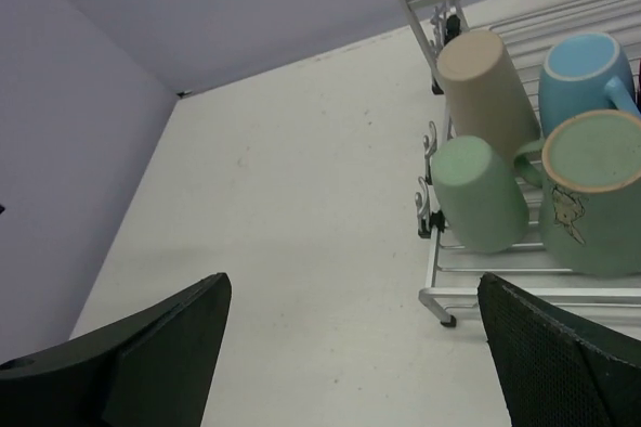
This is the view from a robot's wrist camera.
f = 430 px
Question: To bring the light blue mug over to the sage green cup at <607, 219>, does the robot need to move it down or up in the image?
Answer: down

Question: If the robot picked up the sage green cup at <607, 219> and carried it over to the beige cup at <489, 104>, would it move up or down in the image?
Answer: up

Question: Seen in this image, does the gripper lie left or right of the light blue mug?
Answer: left

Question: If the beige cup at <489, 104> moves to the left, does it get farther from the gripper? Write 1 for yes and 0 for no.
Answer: 0

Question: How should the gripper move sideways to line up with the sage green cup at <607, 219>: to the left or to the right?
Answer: right

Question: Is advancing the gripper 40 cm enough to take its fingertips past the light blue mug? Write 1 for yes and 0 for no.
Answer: 1

